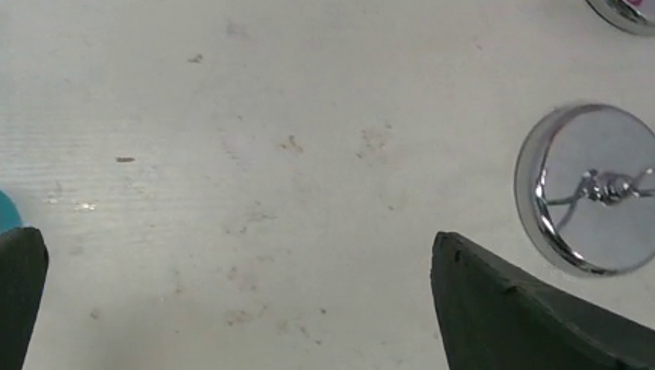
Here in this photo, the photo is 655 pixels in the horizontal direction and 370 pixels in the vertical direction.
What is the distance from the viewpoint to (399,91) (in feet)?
1.755

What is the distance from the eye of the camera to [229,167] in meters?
0.484

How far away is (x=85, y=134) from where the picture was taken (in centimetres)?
45.2

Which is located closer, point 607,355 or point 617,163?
point 607,355

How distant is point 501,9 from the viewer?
0.573m

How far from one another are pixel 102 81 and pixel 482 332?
1.322 feet

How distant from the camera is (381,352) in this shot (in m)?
0.510

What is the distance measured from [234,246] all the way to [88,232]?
0.105 metres

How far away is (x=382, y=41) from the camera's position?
53.4cm

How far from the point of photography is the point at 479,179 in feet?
1.808

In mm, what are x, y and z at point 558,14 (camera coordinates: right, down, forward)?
(200, -149, 591)

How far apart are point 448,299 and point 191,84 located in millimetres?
377

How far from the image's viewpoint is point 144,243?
0.460 m

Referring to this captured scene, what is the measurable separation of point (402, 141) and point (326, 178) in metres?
0.071

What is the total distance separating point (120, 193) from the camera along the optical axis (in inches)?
17.98

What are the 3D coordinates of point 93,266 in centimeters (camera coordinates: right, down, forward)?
(-16.4, 5.7, 44.7)

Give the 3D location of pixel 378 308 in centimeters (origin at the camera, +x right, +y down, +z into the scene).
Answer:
(3.7, 9.4, 51.3)

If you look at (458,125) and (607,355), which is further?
(458,125)

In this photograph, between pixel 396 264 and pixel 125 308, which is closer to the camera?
pixel 125 308

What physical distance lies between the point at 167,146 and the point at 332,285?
0.532 feet

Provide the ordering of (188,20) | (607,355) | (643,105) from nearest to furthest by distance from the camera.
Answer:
(607,355) → (188,20) → (643,105)

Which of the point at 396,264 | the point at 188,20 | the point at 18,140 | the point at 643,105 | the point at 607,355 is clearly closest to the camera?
the point at 607,355

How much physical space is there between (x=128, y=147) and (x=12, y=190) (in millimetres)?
84
